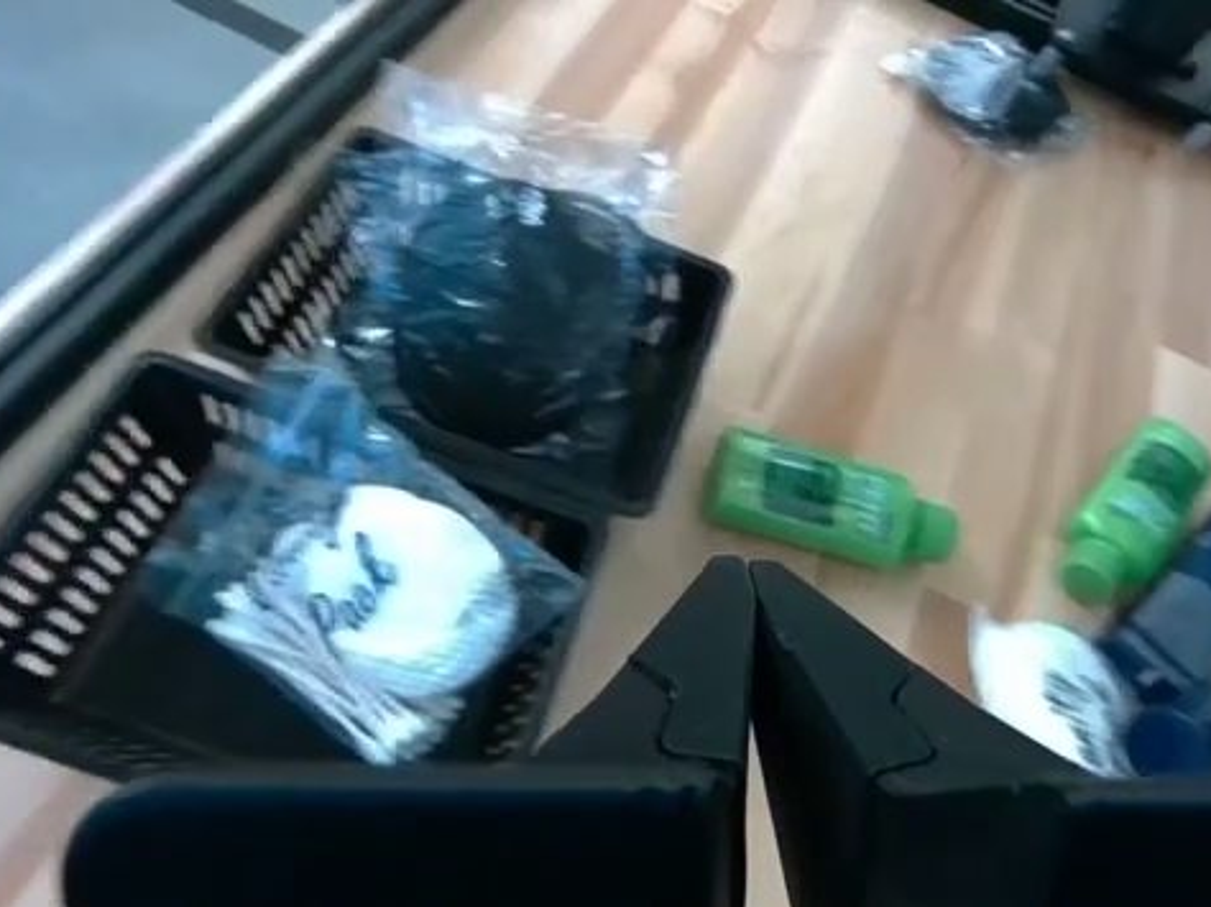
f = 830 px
In real life, the green tube @ <800, 496> is about 0.101 m long.
From the image, the width of the green tube @ <800, 496> is estimated at 0.036 m.
The black tray @ <11, 642> has a depth from the camera of 0.228 m.
